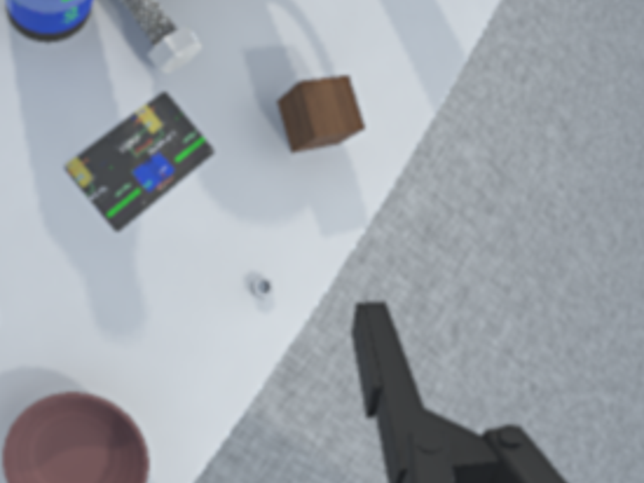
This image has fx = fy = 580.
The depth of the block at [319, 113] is 369mm.
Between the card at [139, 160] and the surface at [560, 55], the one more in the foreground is the card at [139, 160].
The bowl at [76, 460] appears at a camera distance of 308mm.
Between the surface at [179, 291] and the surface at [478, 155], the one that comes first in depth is the surface at [179, 291].
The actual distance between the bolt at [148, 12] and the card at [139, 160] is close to 97mm.
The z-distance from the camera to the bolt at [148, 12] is 341mm.
